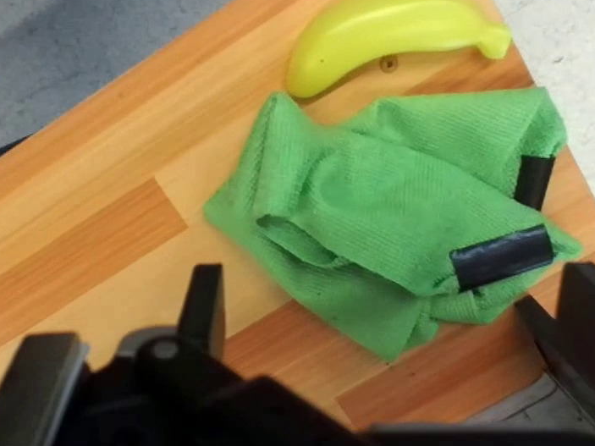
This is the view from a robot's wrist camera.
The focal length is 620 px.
the towel near (376, 204) to point (21, 212) dist	17.7 cm.
camera depth of the banana near (396, 24)	28.1 cm.
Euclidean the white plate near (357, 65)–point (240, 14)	Not in view.
line length point (128, 399) to the wooden counter near (87, 225)	22.2 cm.
